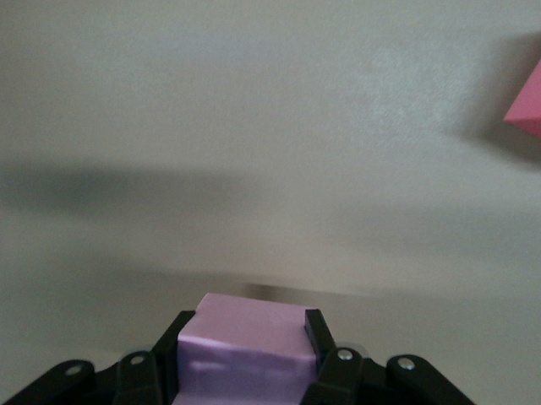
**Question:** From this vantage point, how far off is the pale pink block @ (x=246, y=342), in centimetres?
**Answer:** approx. 12.8 centimetres

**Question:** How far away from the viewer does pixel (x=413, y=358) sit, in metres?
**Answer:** approx. 0.107 metres

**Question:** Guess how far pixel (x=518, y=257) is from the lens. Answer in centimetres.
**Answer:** approx. 21.1 centimetres

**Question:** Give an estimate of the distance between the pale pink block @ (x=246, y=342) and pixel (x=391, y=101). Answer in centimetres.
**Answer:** approx. 15.6 centimetres

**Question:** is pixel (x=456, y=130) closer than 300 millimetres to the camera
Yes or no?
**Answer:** yes

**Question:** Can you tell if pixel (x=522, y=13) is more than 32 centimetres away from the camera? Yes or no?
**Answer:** no

